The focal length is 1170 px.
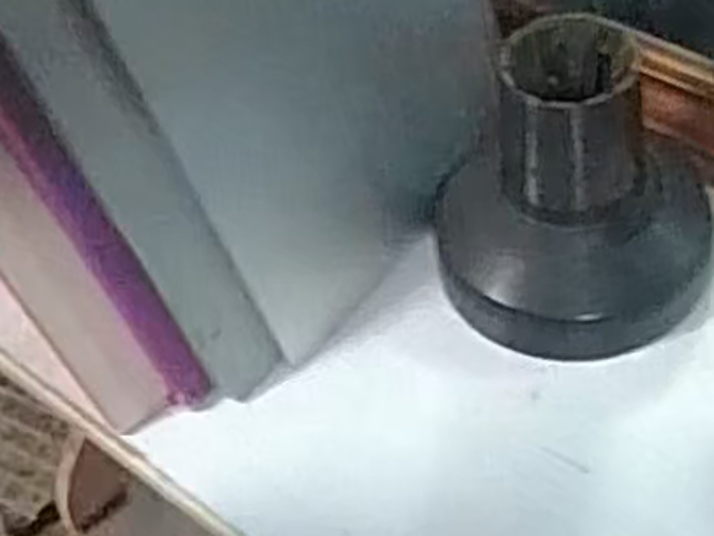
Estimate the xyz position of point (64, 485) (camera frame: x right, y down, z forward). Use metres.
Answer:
(-0.349, 0.261, 1.441)

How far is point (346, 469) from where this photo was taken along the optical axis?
0.596 meters

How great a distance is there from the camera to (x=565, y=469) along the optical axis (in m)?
0.573

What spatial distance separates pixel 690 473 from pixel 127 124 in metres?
0.315

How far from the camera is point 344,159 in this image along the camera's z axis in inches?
25.89

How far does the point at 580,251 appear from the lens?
59.4 centimetres

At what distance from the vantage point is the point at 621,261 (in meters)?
0.596

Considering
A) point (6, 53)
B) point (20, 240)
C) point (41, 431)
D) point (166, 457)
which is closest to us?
point (6, 53)

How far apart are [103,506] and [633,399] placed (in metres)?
0.956

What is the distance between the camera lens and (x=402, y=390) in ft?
2.042

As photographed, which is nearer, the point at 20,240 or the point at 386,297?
the point at 20,240

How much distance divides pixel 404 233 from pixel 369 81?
8.7 centimetres

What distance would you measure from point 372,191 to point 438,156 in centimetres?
4.4

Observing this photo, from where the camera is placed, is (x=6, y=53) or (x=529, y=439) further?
(x=529, y=439)

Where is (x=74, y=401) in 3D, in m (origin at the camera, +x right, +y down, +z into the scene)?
(-0.149, 0.071, 0.637)

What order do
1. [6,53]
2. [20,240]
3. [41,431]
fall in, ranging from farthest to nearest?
[41,431]
[20,240]
[6,53]

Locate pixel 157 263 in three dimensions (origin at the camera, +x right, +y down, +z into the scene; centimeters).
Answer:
(-9.6, -0.2, 58.1)

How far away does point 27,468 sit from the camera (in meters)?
1.469

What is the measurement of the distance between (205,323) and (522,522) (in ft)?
0.625

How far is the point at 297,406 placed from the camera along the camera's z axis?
0.625 m

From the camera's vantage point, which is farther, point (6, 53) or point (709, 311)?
point (709, 311)

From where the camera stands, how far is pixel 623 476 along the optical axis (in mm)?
564

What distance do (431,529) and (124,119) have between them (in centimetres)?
24.1
